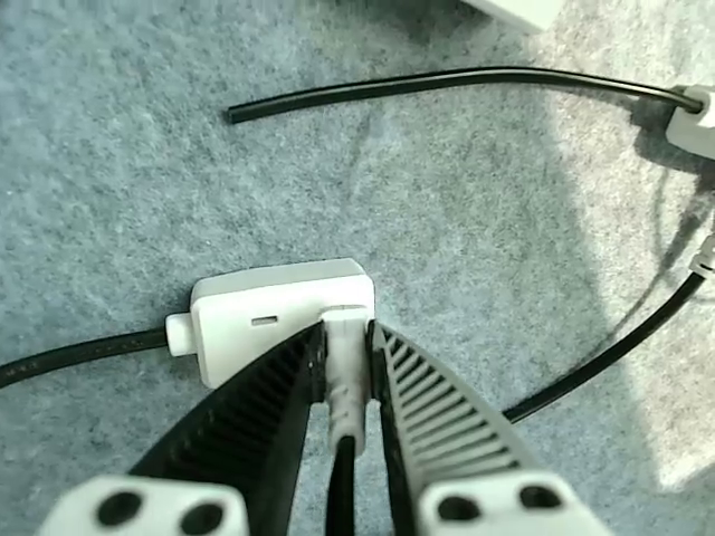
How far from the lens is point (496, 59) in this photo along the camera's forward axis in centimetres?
13.6

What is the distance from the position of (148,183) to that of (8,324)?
5.4 cm

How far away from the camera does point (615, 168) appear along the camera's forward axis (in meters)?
0.16

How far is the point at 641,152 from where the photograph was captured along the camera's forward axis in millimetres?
160

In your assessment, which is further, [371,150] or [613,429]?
[613,429]

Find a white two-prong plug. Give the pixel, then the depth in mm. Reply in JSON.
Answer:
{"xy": [345, 375], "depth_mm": 128}

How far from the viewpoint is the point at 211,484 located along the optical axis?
0.08m

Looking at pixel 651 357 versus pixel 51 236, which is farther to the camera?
pixel 651 357

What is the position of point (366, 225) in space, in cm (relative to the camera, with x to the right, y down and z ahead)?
(0.3, -1.3, 14.6)

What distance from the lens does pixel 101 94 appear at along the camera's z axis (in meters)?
0.12

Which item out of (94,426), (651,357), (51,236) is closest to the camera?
(51,236)

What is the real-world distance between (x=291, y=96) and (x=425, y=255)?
6.1 cm

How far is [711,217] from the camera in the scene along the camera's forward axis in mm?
178

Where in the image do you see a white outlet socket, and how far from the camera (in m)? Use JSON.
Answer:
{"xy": [270, 315], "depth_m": 0.133}

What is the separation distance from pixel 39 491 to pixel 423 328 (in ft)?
0.43

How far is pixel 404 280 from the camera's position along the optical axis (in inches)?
6.17

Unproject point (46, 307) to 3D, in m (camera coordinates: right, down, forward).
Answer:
(-0.082, 0.010, 0.134)

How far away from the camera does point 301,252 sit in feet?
0.47

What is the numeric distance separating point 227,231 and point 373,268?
0.04 meters
